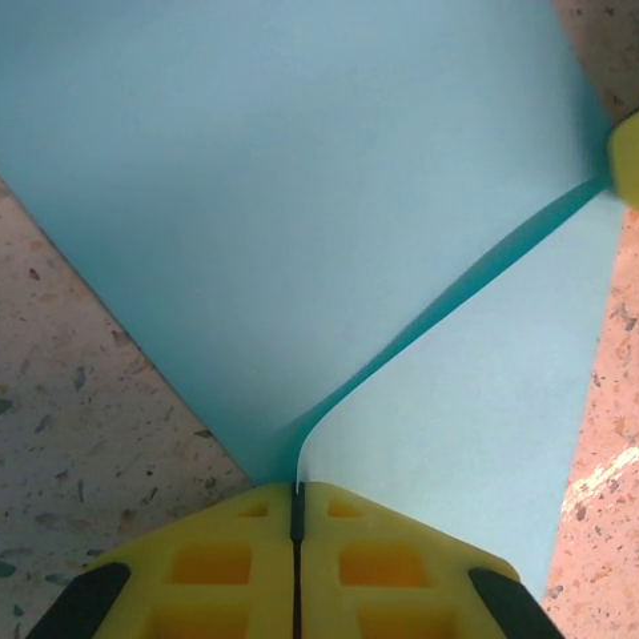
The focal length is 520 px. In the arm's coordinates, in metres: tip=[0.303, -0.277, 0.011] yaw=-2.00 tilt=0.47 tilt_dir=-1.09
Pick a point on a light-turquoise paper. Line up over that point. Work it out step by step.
Light-turquoise paper: at (269, 179)
Going straight down, the gripper lands at: (295, 505)
Offset right in the image ≈ -0.006 m
Offset up in the image ≈ 0.058 m
Image right, in the arm's axes = (cos(yaw), sin(yaw)) = (cos(-2.00), sin(-2.00)) = (-0.416, -0.909)
Image up, in the arm's axes = (-sin(yaw), cos(yaw)) = (0.909, -0.416)
Move = offset right * image right + offset up * image up = -0.006 * (-0.416, -0.909) + 0.058 * (0.909, -0.416) = (0.055, -0.019) m
Goal = tip + move = (0.303, -0.277) + (0.055, -0.019) = (0.358, -0.296) m
Length of the move = sqrt(0.055^2 + (-0.019)^2) = 0.058 m
Already lined up (within 0.02 m)? 0.058 >= 0.02, so no
